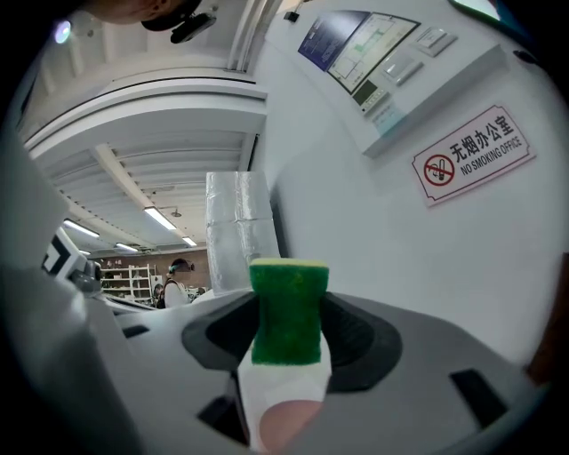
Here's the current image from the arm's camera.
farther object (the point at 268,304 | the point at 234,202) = the point at 234,202
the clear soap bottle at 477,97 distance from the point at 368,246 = clear soap bottle not found
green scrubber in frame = yes
